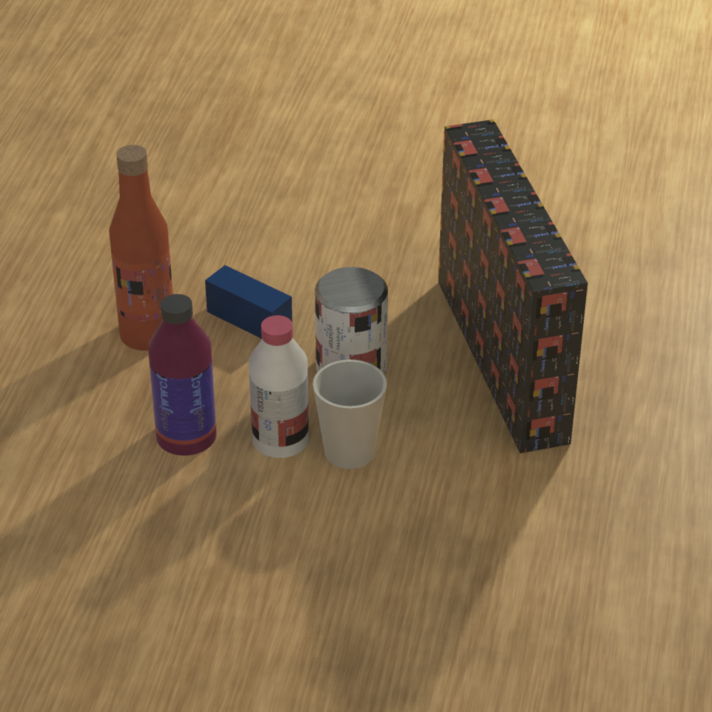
The bottle seen at (181,380) has a depth from the camera of 1.8 m.
The image puts the box seen at (510,285) at a depth of 1.8 m.
Of the can seen at (351,317) and point (287,211), nearest the camera position is the can seen at (351,317).
